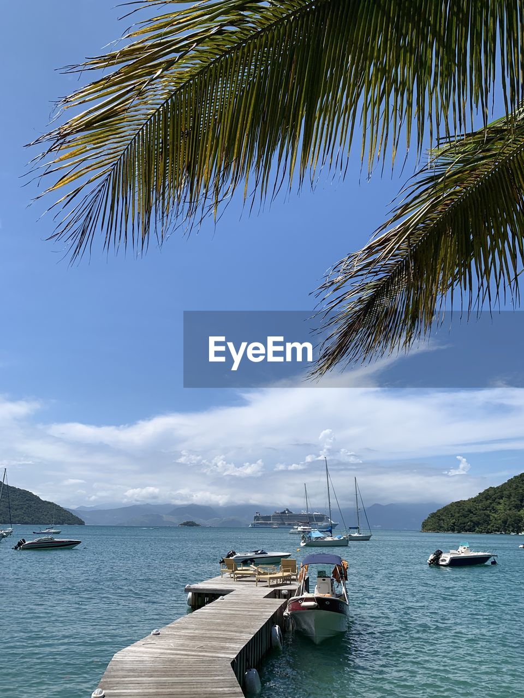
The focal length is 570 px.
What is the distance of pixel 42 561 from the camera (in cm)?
6222

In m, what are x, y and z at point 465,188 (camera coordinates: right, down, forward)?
(0.94, -0.74, 2.62)

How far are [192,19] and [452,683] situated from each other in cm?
1957

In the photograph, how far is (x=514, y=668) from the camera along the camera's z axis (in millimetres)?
18703

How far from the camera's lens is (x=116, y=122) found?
1435mm

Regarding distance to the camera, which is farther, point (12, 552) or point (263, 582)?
point (12, 552)

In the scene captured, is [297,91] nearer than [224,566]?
Yes

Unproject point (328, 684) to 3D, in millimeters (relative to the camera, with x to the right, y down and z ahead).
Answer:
(1890, 9573, 16125)

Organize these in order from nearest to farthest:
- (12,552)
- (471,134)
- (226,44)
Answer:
(226,44) → (471,134) → (12,552)

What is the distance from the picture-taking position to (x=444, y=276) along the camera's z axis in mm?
2830

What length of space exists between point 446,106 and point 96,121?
925 mm

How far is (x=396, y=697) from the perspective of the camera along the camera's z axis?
1512cm

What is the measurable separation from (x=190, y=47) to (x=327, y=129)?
0.44 metres

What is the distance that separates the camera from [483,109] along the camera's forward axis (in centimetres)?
150

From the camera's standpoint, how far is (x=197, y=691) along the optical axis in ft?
34.3

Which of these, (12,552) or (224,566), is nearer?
(224,566)

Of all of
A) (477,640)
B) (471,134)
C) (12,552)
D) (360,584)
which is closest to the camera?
(471,134)

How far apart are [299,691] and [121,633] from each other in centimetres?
1001

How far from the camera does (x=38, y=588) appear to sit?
38562mm

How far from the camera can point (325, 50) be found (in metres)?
1.53

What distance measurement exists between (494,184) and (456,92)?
1.11 m

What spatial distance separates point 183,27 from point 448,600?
3979cm

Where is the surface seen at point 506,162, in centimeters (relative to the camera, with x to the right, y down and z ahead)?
(108, -82, 249)
